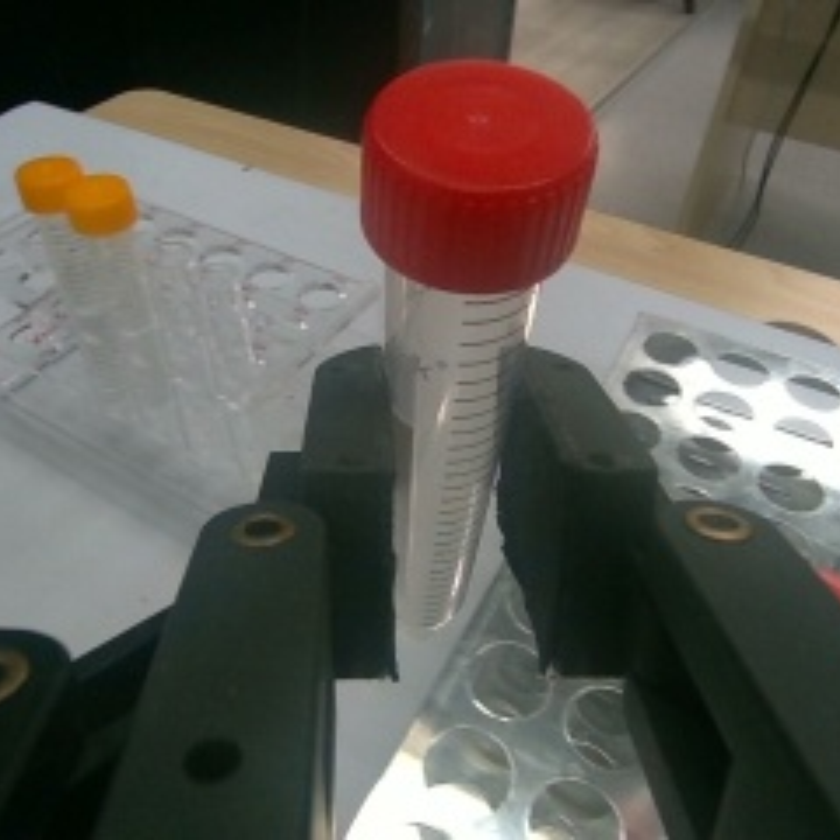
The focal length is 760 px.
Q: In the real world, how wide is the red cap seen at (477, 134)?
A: 17 millimeters.
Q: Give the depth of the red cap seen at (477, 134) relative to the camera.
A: 58 millimeters.
